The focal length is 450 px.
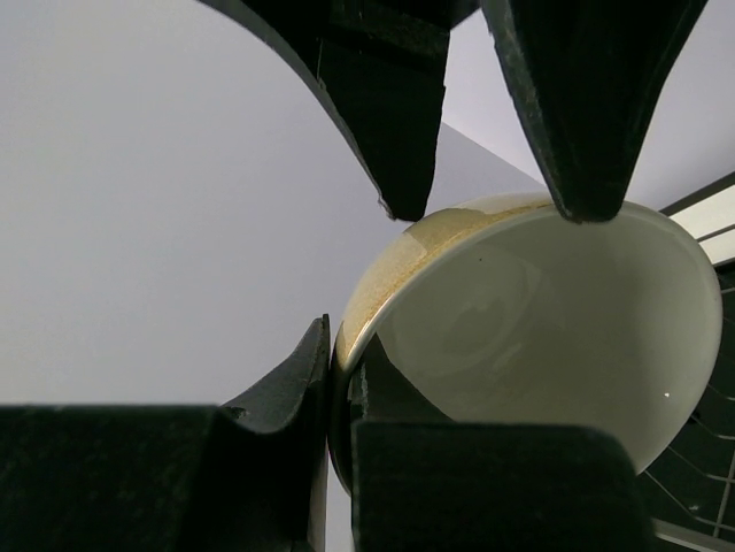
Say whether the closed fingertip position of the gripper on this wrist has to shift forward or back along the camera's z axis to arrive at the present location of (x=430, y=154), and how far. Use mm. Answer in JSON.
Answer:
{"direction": "forward", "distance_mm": 33}

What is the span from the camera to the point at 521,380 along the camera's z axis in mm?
185

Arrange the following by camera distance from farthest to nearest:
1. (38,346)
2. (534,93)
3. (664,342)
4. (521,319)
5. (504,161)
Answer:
1. (504,161)
2. (38,346)
3. (521,319)
4. (664,342)
5. (534,93)

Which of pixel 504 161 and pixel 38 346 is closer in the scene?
pixel 38 346

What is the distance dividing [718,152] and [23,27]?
93.9 cm

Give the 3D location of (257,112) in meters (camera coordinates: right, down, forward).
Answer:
(-0.160, -0.248, 0.666)

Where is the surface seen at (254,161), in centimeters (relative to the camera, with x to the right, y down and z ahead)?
(-16.2, -17.1, 65.3)

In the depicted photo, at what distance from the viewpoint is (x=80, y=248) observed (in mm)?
564

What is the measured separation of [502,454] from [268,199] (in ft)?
2.127

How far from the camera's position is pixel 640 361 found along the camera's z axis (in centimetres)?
15.3

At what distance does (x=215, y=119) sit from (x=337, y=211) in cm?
21.8

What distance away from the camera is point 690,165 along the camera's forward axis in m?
0.631

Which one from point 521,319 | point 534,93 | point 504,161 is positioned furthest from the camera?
point 504,161

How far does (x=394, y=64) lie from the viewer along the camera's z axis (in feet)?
0.566

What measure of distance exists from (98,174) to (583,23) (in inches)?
25.30

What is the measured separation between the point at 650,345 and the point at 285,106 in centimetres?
64.2

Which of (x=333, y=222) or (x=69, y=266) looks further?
(x=333, y=222)

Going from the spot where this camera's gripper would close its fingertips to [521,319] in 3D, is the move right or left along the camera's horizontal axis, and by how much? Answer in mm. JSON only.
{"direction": "right", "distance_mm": 70}

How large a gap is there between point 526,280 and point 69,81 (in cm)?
67.3

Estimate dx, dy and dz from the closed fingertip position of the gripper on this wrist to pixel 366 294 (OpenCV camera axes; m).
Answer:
(0.006, -0.013, -0.030)

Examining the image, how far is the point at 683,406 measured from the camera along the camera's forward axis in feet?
0.471

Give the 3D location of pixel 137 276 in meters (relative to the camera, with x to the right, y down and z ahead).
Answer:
(-0.296, -0.003, 0.578)

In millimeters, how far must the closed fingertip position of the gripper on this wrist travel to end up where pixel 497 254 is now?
63

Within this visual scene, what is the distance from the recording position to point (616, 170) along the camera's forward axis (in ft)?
0.300

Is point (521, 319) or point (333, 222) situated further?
point (333, 222)

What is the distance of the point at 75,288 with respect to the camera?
1.819ft

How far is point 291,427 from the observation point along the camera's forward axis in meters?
0.065
